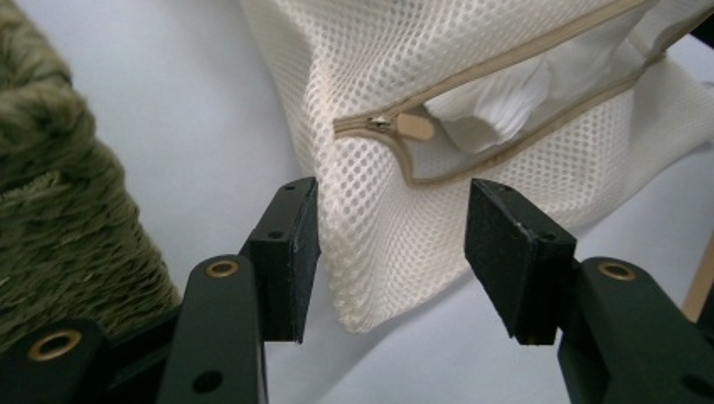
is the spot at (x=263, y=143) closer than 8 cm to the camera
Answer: no
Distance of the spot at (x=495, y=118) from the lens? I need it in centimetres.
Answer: about 16.4 cm
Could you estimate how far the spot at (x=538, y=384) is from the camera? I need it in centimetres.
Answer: about 17.2 cm
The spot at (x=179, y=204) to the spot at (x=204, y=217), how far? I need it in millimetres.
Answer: about 13 mm
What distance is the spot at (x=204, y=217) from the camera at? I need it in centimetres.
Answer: about 16.9 cm
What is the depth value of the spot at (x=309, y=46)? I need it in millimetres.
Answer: about 159 mm
